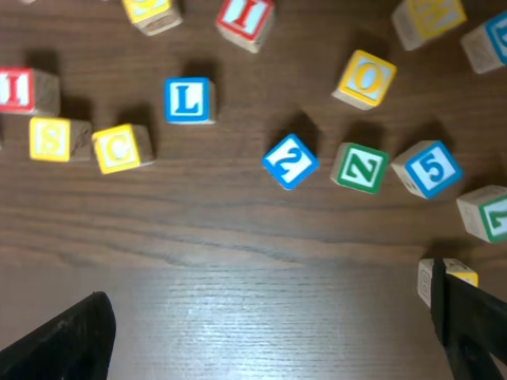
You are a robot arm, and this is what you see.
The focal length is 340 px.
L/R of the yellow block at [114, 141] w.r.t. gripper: Left.
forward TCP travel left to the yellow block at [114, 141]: 16.3 cm.
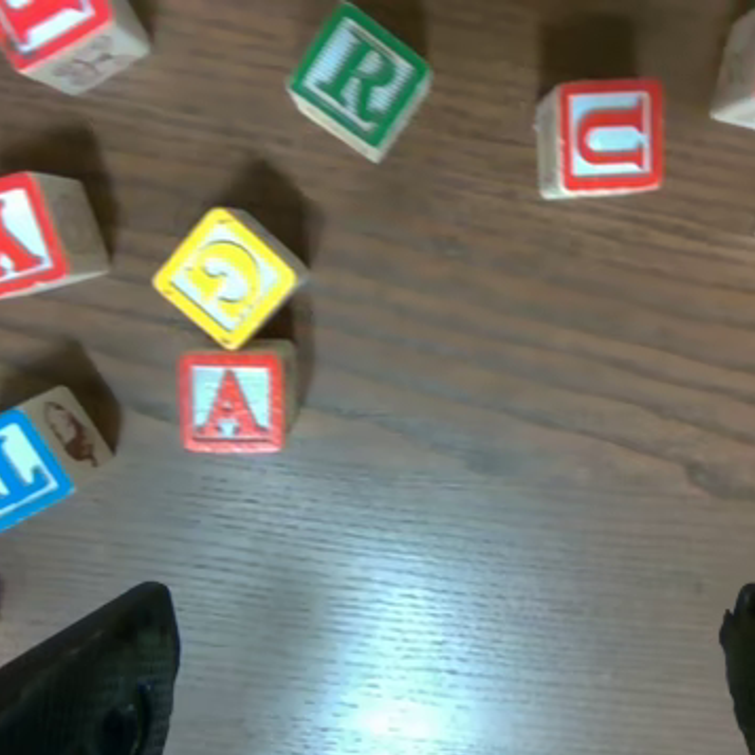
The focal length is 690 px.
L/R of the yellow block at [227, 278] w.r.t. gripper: Left.
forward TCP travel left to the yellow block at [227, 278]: 11.7 cm.
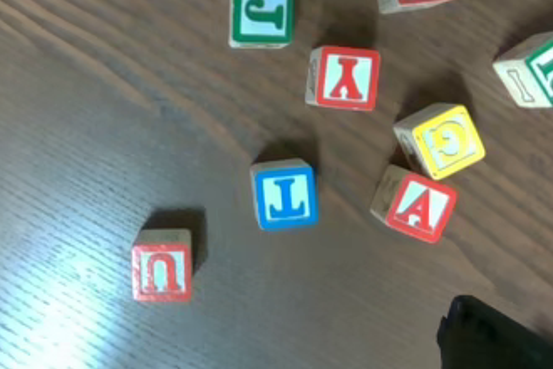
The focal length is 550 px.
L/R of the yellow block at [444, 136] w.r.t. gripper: Right.
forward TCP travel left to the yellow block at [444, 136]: 17.8 cm.
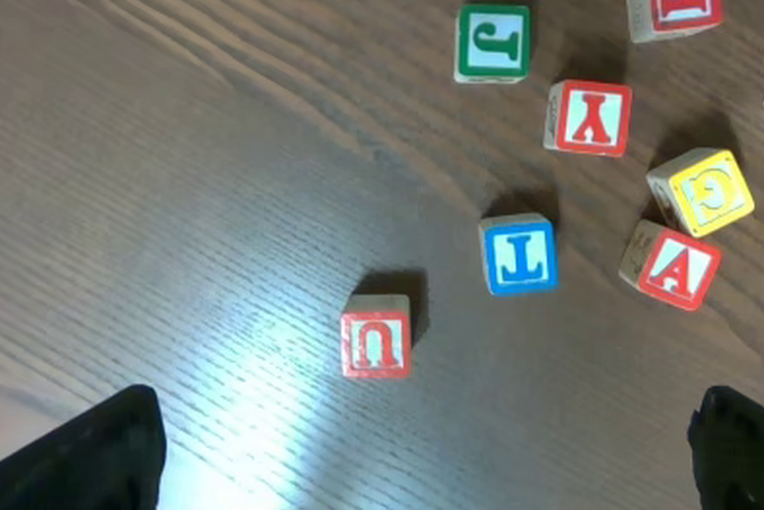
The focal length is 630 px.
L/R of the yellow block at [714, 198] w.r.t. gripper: Right.
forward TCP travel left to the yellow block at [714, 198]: 17.6 cm.
